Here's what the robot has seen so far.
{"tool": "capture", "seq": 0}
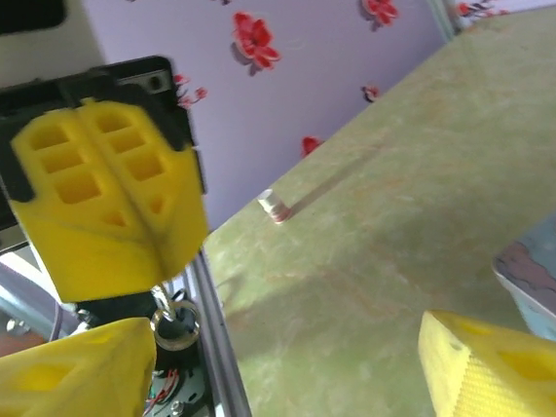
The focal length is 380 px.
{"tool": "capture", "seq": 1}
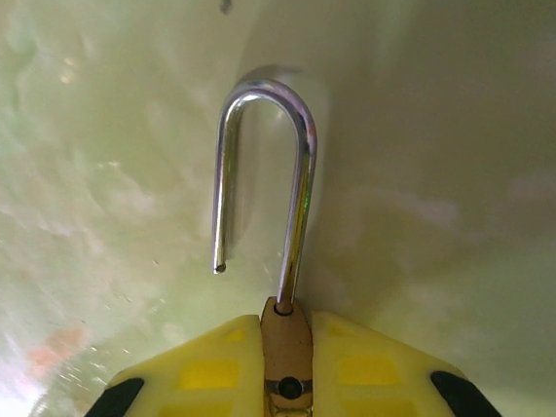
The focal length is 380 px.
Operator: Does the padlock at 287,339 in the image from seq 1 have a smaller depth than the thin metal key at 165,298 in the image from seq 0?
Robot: yes
